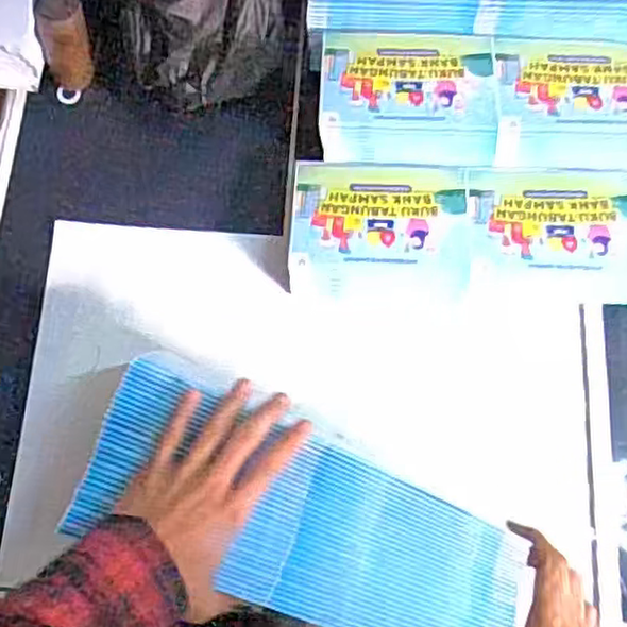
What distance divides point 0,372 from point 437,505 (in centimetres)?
40.1

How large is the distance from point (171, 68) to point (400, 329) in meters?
0.313

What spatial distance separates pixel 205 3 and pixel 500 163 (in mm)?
291

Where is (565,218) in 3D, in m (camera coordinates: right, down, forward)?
(0.219, -0.083, 0.645)

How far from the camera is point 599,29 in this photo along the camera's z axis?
26.03 inches

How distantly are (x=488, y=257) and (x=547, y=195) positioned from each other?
9.0 centimetres

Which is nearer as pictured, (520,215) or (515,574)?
(515,574)

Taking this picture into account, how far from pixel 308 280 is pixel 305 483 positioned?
0.186 metres

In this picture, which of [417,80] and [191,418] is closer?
[191,418]

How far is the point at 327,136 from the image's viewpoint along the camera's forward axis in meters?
0.646

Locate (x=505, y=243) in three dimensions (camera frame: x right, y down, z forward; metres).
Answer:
(0.163, -0.059, 0.631)

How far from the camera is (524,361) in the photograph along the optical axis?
622 mm

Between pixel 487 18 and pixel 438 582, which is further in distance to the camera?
pixel 487 18

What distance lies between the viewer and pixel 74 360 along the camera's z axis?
2.157 feet

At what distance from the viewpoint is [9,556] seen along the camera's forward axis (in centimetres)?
61.9

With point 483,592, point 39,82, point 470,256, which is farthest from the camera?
point 39,82

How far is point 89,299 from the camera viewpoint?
2.170 feet

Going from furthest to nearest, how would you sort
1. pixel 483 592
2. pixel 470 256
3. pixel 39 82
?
pixel 39 82
pixel 470 256
pixel 483 592

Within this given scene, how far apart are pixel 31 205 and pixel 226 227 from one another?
188mm

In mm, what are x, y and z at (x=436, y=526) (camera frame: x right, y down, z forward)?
(84, 146, 515)

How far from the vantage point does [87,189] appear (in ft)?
2.332

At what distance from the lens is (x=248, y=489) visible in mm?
493

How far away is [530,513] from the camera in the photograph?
61.2 cm
